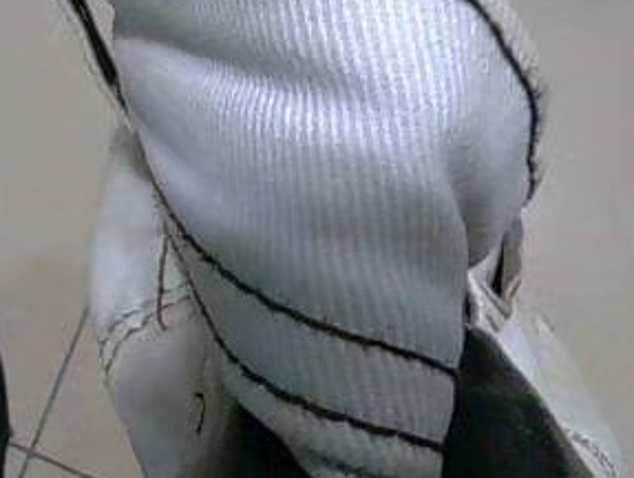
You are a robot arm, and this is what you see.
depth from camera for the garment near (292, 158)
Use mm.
60 mm
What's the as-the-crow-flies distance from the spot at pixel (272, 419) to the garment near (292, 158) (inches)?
0.7 in
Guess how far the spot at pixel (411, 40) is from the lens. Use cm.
6.1 cm
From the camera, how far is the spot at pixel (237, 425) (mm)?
66 mm
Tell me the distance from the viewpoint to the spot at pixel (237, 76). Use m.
0.063 m
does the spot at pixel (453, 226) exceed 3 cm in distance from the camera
Yes
